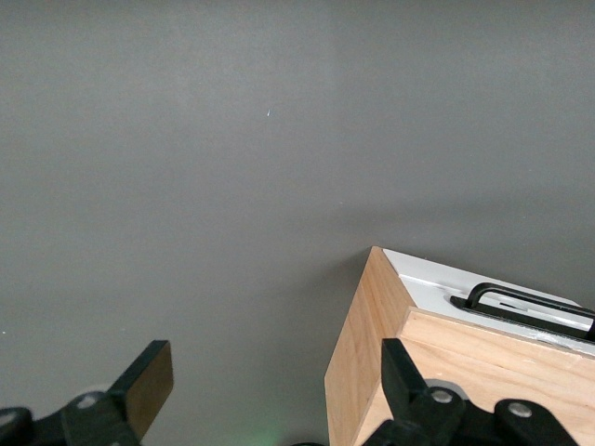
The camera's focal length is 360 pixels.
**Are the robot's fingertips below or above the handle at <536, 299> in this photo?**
Below.

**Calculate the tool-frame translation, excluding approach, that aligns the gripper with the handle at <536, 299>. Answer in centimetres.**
Right by 28.5 cm, then down by 4.4 cm.

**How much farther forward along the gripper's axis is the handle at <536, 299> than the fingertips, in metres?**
Approx. 0.249 m.

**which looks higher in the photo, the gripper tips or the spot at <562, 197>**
The spot at <562, 197>.

